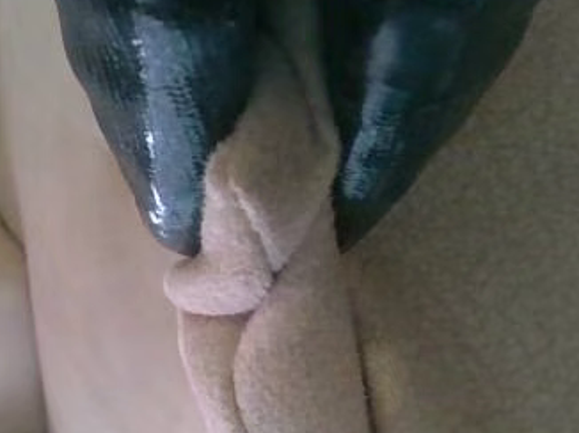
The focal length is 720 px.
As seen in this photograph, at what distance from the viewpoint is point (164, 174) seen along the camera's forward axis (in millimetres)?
73

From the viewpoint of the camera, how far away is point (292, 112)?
0.069m

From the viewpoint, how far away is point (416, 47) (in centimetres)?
6.6

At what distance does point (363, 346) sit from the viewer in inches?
3.79

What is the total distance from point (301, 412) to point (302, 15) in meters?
0.050

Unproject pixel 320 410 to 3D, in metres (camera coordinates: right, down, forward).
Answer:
(0.004, 0.025, 0.091)

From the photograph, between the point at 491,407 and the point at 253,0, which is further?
the point at 491,407

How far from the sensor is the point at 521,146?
90 mm

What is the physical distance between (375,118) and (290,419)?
1.66 inches

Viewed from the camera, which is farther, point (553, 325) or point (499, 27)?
point (553, 325)

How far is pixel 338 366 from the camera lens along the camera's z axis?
91 millimetres

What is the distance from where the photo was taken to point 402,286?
0.320ft

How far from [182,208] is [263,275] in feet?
0.041

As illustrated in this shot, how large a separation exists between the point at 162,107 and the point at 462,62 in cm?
2.8

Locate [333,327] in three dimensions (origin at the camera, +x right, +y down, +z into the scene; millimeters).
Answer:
(5, 14, 90)

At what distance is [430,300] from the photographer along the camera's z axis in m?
0.096

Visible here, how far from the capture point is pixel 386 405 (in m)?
0.094

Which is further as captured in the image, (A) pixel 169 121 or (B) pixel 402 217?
(B) pixel 402 217

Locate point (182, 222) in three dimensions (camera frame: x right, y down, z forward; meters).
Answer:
(-0.012, 0.001, 0.082)
